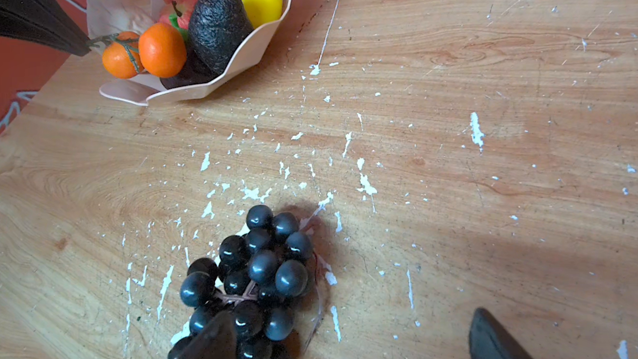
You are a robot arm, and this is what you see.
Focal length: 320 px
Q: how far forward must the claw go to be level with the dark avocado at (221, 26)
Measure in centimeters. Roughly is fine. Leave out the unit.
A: 23
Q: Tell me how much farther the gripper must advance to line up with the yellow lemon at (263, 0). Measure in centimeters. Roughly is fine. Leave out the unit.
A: 30
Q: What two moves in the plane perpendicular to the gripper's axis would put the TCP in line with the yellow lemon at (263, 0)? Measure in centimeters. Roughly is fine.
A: left 10, then up 6
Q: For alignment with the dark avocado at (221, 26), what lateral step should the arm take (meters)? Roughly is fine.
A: left 0.12
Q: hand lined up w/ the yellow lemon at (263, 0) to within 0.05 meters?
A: no
